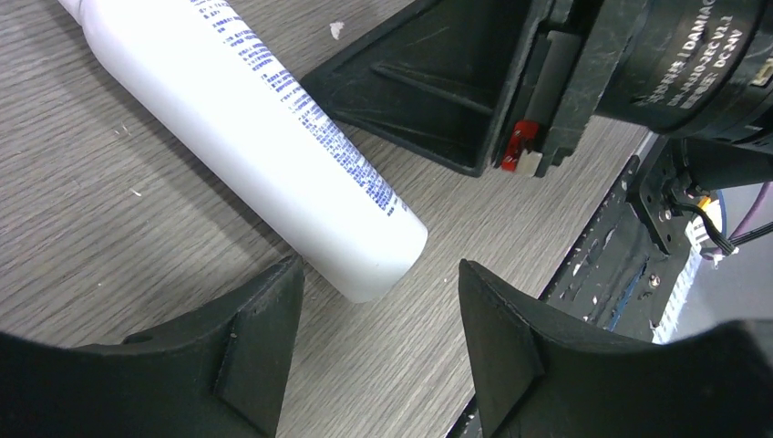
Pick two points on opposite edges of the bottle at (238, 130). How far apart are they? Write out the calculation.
Real size ≈ 4.2 cm
Edge pixels: (205, 164), (292, 77)
Size in the image = √((292 − 205)² + (164 − 77)²) = 123 px
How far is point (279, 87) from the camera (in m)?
0.125
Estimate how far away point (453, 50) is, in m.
0.135
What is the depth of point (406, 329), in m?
0.190
